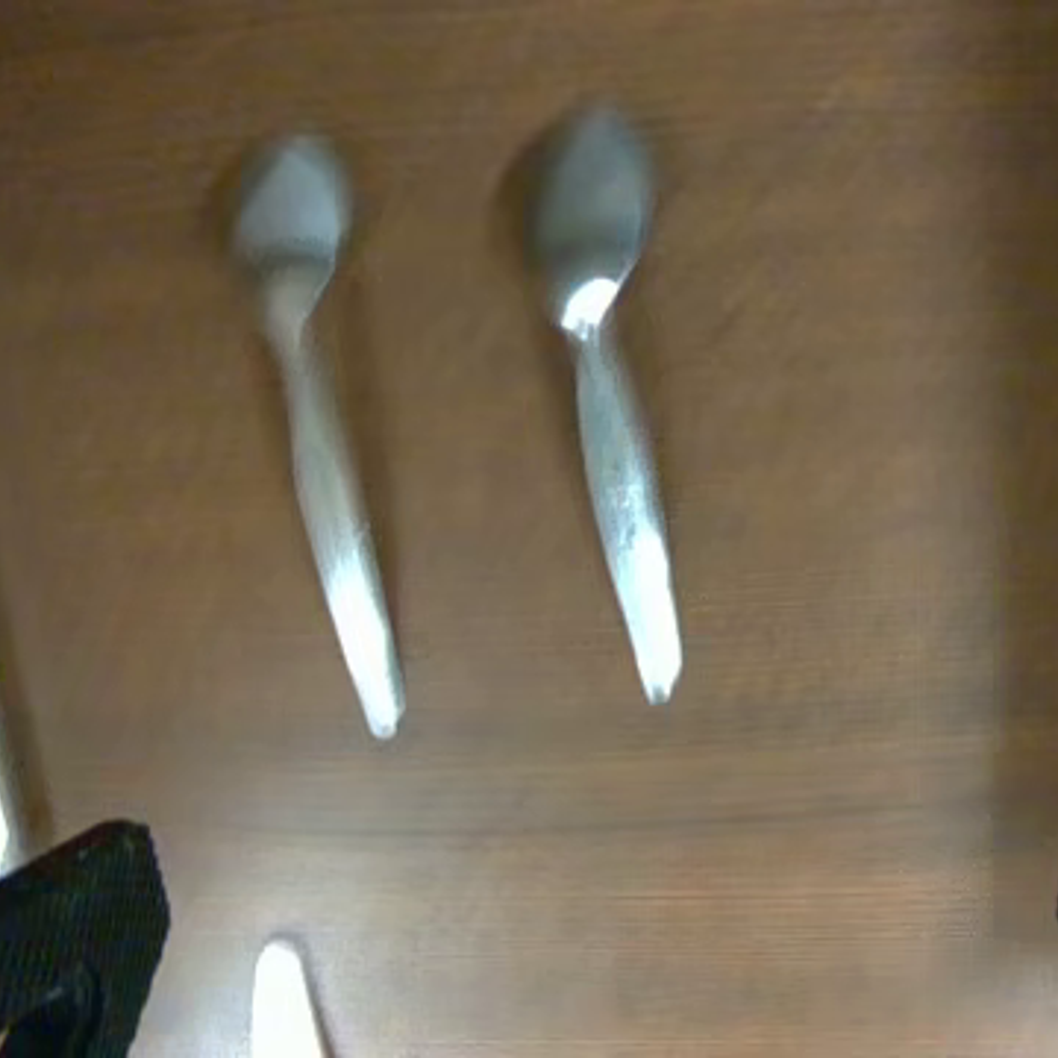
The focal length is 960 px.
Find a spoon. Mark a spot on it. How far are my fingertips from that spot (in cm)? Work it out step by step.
Where the fingertips would meet: pixel (610, 869), depth ≈ 9.5 cm
Spoon: pixel (295, 201), depth ≈ 21.4 cm
Ahead = object depth - fingertip depth = 21.4 - 9.5 = 11.9 cm
Right of the fingertips ≈ -7.2 cm
Down from the fingertips ≈ -10.8 cm
Straight-line distance = √(ahead² + right² + down²) = √(11.9² + (-7.2)² + (-10.8)²) = 17.6 cm
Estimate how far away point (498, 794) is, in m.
0.239
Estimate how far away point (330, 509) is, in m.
0.228
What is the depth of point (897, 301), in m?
0.207
